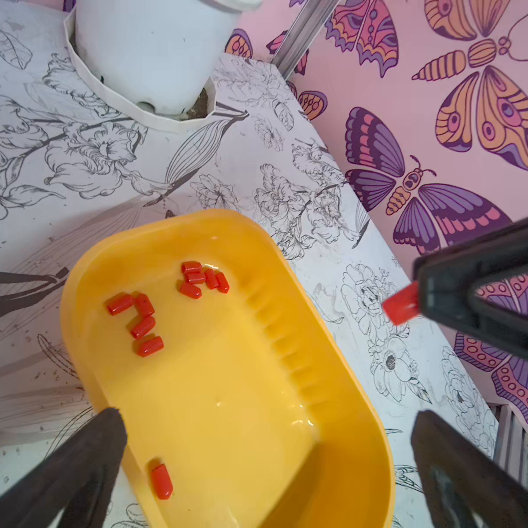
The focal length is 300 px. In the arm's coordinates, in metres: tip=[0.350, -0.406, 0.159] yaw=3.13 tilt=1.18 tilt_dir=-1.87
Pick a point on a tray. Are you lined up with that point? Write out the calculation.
Tray: pixel (247, 405)
Where the gripper would land, going straight down: (144, 456)
Offset right in the picture ≈ 0.077 m
Offset up in the picture ≈ 0.037 m
Picture right, in the arm's axes = (cos(yaw), sin(yaw)) = (cos(3.13), sin(3.13)) = (-1.000, 0.012)
Picture up, in the arm's axes = (-sin(yaw), cos(yaw)) = (-0.012, -1.000)
Move = offset right · picture right + offset up · picture up = 0.077 · (-1.000, 0.012) + 0.037 · (-0.012, -1.000) = (-0.077, -0.036) m
New position = tip + move = (0.350, -0.406) + (-0.077, -0.036) = (0.273, -0.442) m
Distance to move = √((-0.077)² + (-0.036)²) = 0.085 m
Lined up (within 0.02 m)? 0.085 ≥ 0.02, so no
